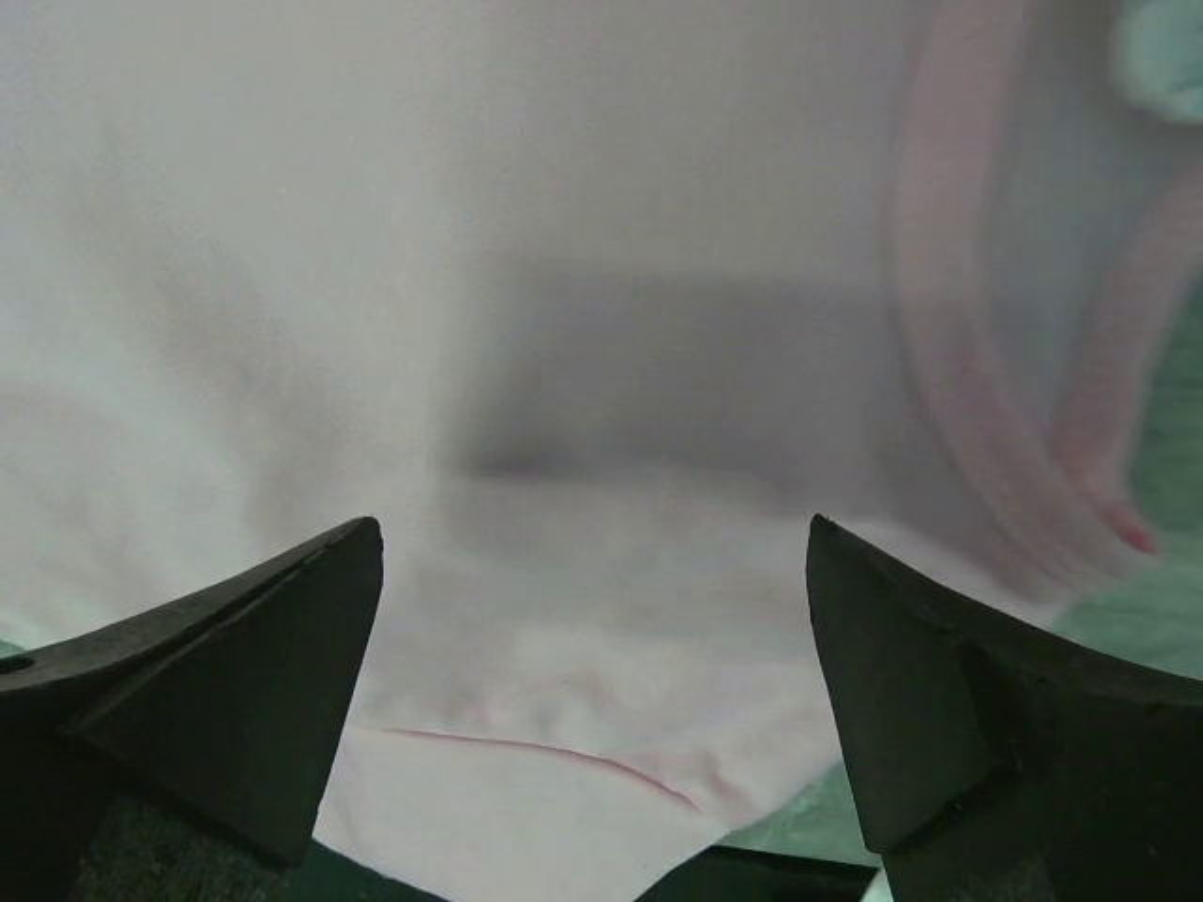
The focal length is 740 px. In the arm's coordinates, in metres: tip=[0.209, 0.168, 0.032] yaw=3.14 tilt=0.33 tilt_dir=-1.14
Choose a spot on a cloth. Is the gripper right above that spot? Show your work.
Cloth: at (587, 292)
Spot straight below the gripper: (606, 484)
Error right in the image ≈ -0.002 m
Error up in the image ≈ 0.045 m
Image right, in the arm's axes = (cos(yaw), sin(yaw)) = (cos(3.14), sin(3.14)) = (-1.000, 0.002)
Image up, in the arm's axes = (-sin(yaw), cos(yaw)) = (-0.002, -1.000)
Move = error right * image right + error up * image up = -0.002 * (-1.000, 0.002) + 0.045 * (-0.002, -1.000) = (0.002, -0.045) m
Goal = tip + move = (0.209, 0.168) + (0.002, -0.045) = (0.211, 0.123) m
Length of the move = sqrt(0.002^2 + (-0.045)^2) = 0.045 m
Lined up (within 0.02 m)? 0.045 >= 0.02, so no
